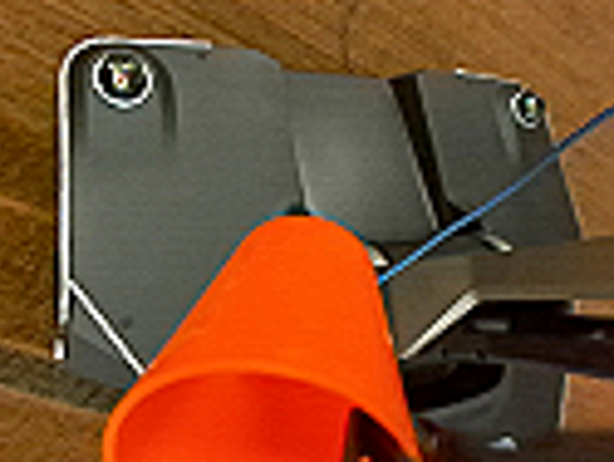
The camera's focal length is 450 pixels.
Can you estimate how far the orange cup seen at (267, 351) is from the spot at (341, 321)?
2.6 cm
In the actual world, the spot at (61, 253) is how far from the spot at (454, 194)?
44.4 cm
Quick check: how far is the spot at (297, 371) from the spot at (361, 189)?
48.3 cm
